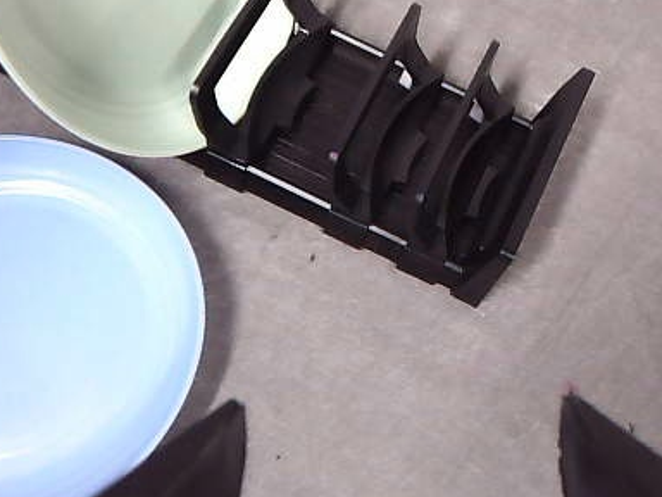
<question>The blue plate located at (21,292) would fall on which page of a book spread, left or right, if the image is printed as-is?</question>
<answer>Left.</answer>
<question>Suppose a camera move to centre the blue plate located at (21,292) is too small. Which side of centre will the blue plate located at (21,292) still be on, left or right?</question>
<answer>Left.</answer>
